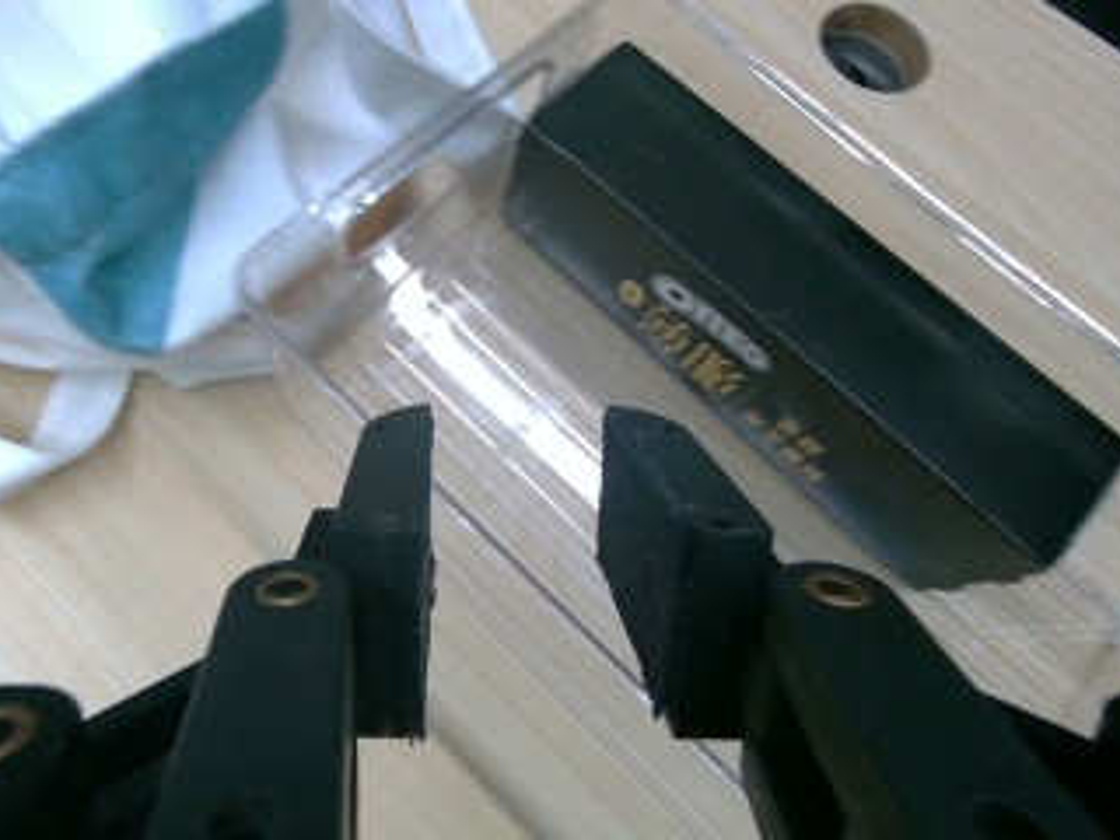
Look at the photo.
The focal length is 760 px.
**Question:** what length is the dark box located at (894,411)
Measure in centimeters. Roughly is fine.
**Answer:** 18 centimeters

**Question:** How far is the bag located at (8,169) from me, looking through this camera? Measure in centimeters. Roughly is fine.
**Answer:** 15 centimeters

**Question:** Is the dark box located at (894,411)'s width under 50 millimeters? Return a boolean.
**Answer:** false

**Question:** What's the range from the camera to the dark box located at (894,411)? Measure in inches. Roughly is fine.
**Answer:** 8 inches

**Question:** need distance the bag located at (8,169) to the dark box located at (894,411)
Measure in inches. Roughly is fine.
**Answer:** 9 inches

